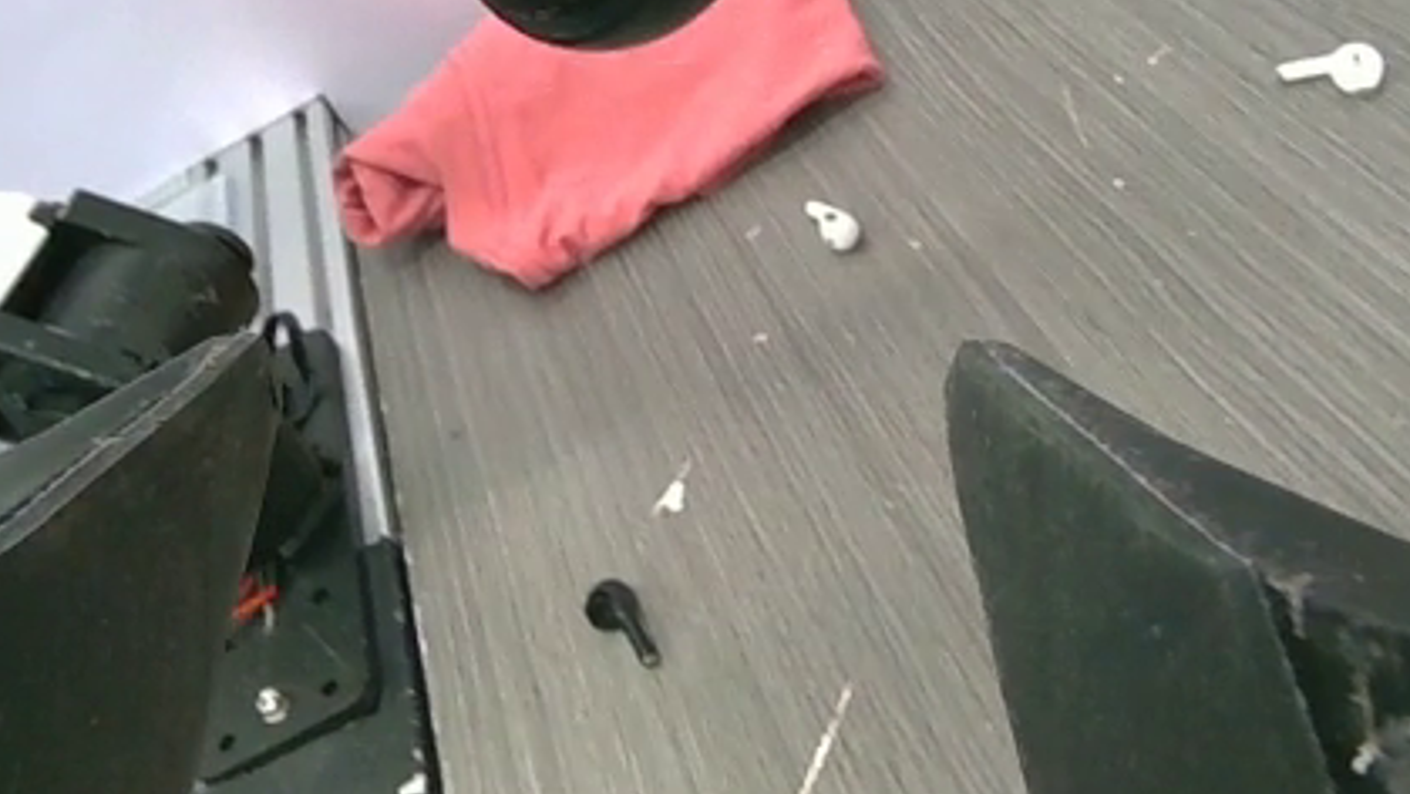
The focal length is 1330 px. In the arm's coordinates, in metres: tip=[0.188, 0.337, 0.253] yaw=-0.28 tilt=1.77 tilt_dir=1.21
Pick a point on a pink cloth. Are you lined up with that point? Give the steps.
Pink cloth: pixel (543, 153)
Going straight down, the gripper lands: below the picture
Error right in the picture ~ -0.121 m
Error up in the picture ~ 0.365 m
Picture right, in the arm's axes = (cos(yaw), sin(yaw)) = (cos(-0.28), sin(-0.28)) = (0.961, -0.276)
Picture up, in the arm's axes = (-sin(yaw), cos(yaw)) = (0.276, 0.961)
Move = error right * picture right + error up * picture up = -0.121 * (0.961, -0.276) + 0.365 * (0.276, 0.961) = (-0.016, 0.384) m
New position = tip + move = (0.188, 0.337) + (-0.016, 0.384) = (0.172, 0.721) m
Distance to move = sqrt((-0.016)**2 + 0.384**2) = 0.384 m
Lined up (within 0.02 m)? 0.384 >= 0.02, so no
